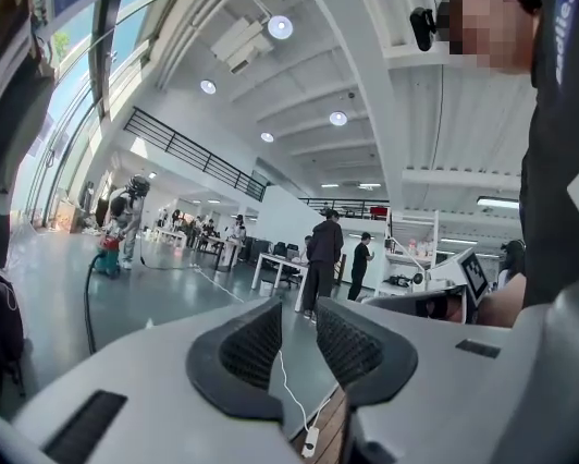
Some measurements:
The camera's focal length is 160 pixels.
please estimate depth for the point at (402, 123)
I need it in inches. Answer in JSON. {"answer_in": 58.1}
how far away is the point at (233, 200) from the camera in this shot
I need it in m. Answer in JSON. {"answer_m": 6.843}
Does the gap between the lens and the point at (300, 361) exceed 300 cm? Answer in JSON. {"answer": false}
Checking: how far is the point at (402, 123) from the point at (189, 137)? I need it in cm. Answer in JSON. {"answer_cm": 633.0}
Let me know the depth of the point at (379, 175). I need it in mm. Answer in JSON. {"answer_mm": 8012}
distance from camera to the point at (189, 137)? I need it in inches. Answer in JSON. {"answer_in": 191.9}
